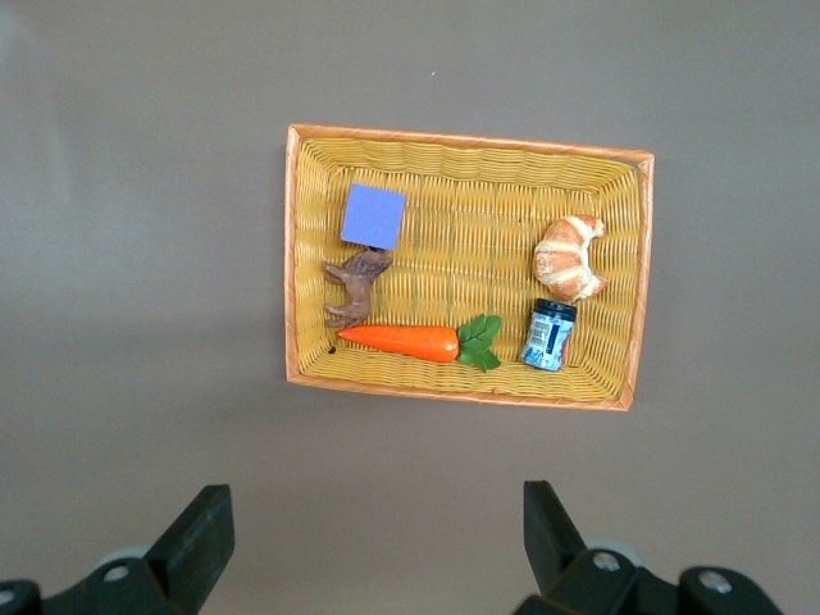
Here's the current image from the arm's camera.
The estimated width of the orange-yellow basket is 0.398 m.
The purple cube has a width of 0.060 m.
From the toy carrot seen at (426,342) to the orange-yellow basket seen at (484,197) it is 0.185 m.
